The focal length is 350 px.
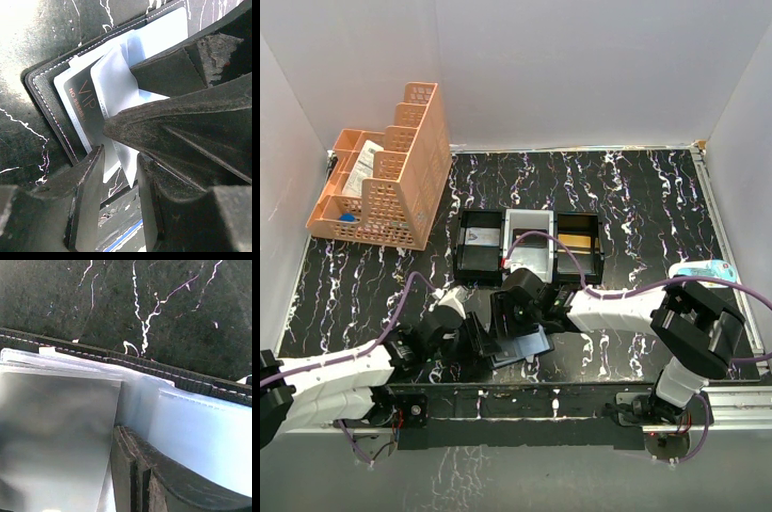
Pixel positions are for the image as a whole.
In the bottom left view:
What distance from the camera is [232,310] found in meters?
0.13

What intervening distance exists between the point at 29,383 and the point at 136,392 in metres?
0.04

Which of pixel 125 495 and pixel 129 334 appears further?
pixel 129 334

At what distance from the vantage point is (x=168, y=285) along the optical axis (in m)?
0.13

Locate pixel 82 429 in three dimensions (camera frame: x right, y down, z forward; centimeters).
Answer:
(-1.8, 1.8, 14.4)

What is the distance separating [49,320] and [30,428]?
48mm

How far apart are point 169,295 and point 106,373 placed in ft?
0.12

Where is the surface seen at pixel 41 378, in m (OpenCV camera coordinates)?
(-0.033, -0.003, 0.133)

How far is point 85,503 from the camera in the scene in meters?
0.16

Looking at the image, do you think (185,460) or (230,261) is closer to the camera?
(230,261)

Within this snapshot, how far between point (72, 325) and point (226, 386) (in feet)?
0.22

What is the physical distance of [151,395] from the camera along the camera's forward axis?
14.1 cm

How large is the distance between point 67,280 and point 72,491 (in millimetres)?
92

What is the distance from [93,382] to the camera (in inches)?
5.44

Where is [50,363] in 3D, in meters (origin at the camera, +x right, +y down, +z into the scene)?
(-0.032, -0.010, 0.145)

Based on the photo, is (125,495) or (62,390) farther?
(62,390)

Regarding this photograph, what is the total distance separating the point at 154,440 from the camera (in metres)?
0.14

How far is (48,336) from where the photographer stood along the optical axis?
0.500 ft

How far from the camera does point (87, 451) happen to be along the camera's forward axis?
0.15 meters

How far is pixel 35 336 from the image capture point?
15.5 centimetres

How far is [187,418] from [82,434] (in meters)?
0.04
